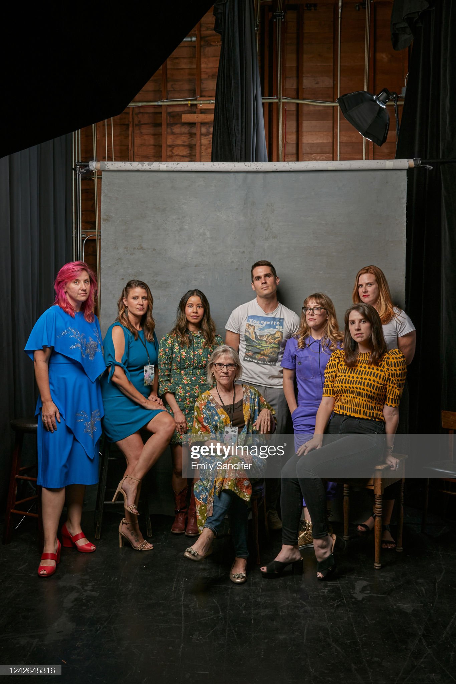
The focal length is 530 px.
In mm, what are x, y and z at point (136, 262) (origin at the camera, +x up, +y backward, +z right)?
(530, -3547, -610)

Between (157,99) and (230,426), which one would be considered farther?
(157,99)

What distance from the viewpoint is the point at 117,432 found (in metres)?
3.13

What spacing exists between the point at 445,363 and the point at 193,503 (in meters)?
1.87

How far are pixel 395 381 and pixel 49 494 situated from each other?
1927 millimetres

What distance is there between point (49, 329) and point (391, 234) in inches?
86.4

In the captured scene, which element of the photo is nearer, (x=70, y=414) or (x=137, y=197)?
(x=70, y=414)

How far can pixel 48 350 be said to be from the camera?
287 centimetres

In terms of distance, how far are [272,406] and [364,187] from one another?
1542 mm

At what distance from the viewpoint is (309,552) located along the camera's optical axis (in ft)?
9.84

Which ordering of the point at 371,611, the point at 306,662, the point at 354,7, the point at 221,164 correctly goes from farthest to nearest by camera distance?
the point at 354,7 → the point at 221,164 → the point at 371,611 → the point at 306,662

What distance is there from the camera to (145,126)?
5863 millimetres

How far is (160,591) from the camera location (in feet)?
8.14

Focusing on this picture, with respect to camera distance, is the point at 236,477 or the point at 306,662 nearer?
the point at 306,662

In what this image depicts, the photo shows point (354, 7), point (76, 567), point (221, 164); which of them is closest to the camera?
point (76, 567)

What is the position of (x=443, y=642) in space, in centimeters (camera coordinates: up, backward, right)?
(-116, -204, 83)

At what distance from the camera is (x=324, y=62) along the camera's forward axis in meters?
5.65

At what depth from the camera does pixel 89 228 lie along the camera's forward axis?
5906 mm

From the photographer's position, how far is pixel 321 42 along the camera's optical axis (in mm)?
5656

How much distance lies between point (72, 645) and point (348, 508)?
171 cm

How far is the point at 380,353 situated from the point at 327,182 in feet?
4.30

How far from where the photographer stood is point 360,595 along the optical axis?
2.44 meters

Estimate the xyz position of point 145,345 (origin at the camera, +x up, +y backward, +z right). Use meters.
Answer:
(-0.02, -3.29, -0.51)
